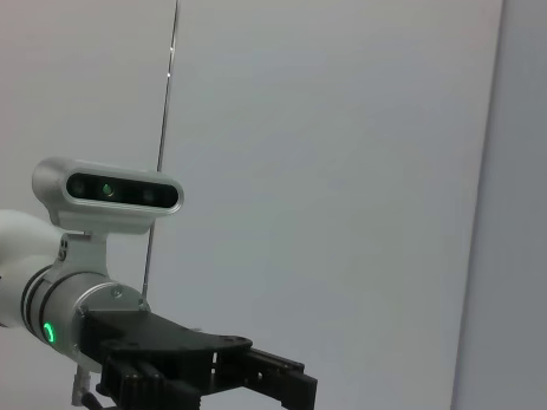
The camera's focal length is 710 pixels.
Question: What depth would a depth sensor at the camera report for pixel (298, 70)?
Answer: 85.3 centimetres.

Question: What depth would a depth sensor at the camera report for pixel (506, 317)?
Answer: 85.1 centimetres.

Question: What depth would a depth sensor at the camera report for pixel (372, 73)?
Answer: 88.4 centimetres.

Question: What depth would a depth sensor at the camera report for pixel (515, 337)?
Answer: 83.3 centimetres.

